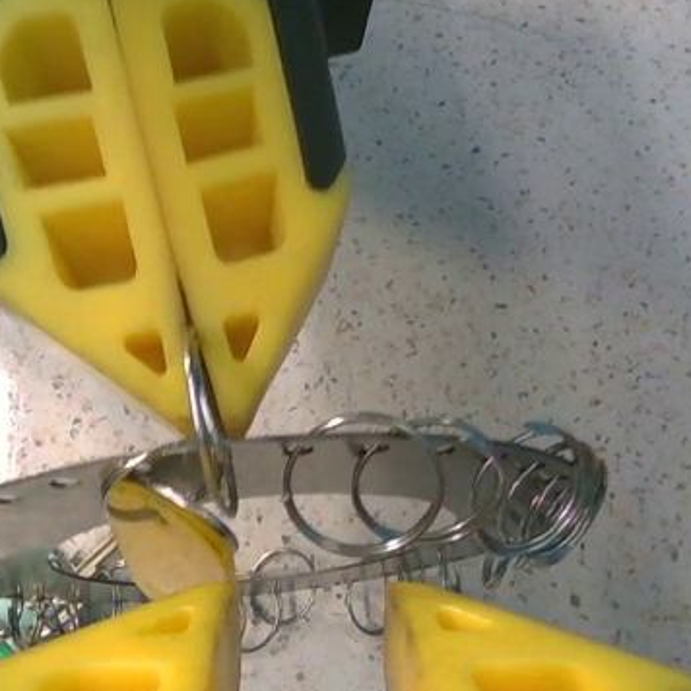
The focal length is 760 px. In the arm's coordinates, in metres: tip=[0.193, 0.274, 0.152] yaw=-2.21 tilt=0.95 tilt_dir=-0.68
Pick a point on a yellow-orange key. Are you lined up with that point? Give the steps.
Yellow-orange key: pixel (158, 536)
Going straight down, the gripper lands at: (285, 689)
Error right in the image ≈ -0.022 m
Error up in the image ≈ 0.014 m
Image right, in the arm's axes = (cos(yaw), sin(yaw)) = (cos(-2.21), sin(-2.21)) = (-0.597, -0.803)
Image up, in the arm's axes = (-sin(yaw), cos(yaw)) = (0.803, -0.597)
Move = error right · image right + error up · image up = -0.022 · (-0.597, -0.803) + 0.014 · (0.803, -0.597) = (0.024, 0.009) m
Goal = tip + move = (0.193, 0.274) + (0.024, 0.009) = (0.217, 0.283) m
Length of the move = √(0.024² + 0.009²) = 0.026 m
Lined up (within 0.02 m)? 0.026 ≥ 0.02, so no
